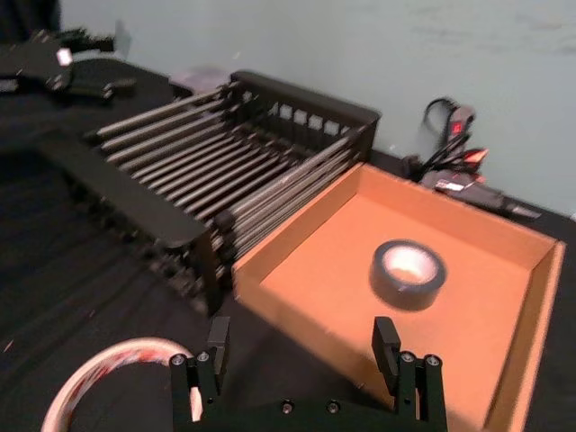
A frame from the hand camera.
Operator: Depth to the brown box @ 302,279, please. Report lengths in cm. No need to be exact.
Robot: About 31 cm
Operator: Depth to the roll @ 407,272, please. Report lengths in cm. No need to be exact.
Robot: About 31 cm
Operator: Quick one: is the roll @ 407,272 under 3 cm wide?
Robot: No
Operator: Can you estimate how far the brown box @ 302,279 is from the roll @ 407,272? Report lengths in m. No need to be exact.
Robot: About 0.09 m
